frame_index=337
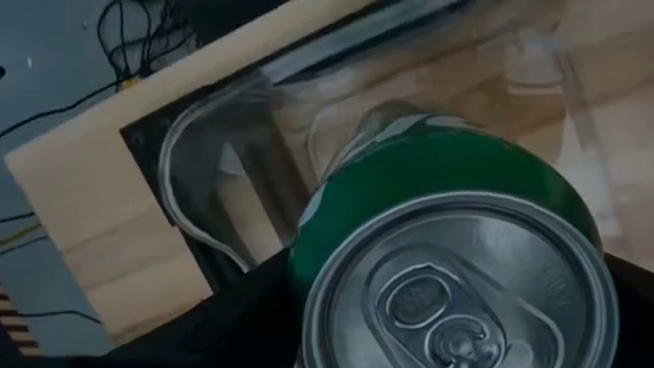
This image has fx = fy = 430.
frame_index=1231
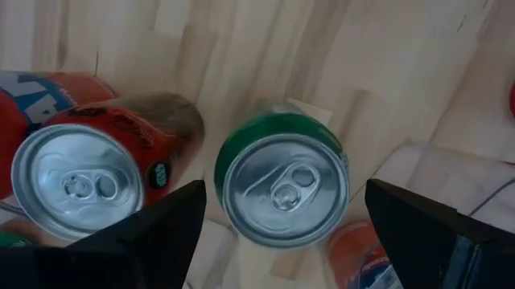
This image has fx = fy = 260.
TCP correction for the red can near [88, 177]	Left by 8 cm, up by 1 cm.
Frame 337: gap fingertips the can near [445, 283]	3 cm.
